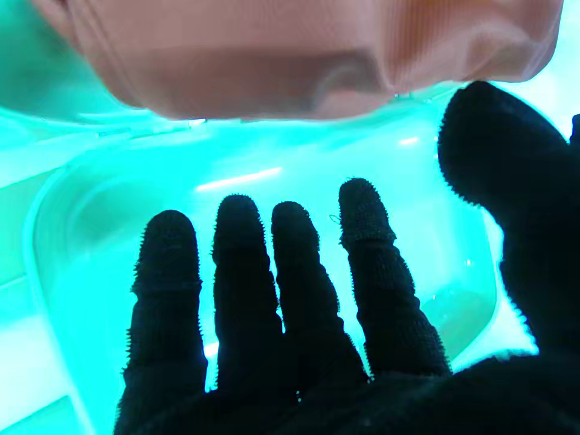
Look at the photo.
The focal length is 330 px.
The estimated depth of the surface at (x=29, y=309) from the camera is 9.0in.
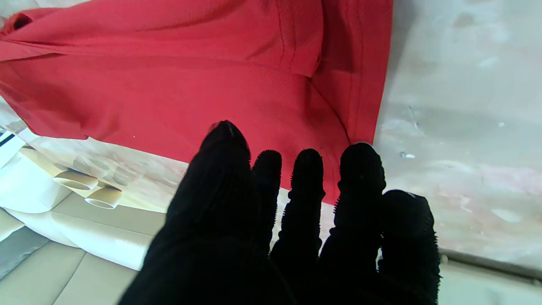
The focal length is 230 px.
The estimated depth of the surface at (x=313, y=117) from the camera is 6.6in.
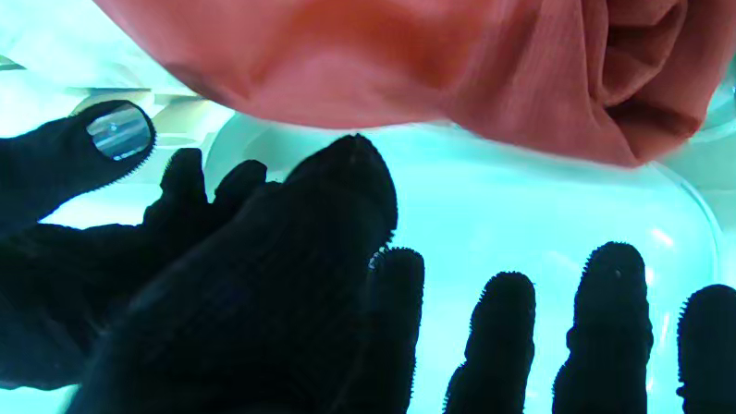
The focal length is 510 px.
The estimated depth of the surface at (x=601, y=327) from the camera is 4.4in.
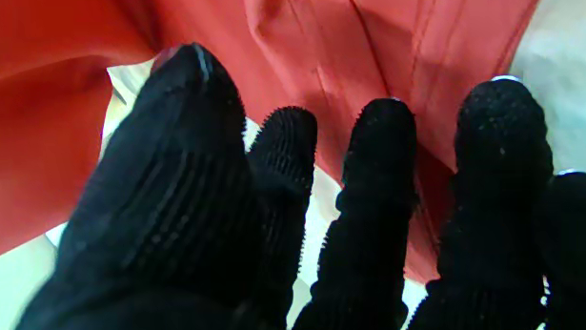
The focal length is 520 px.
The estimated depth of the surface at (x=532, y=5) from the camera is 4.3in.
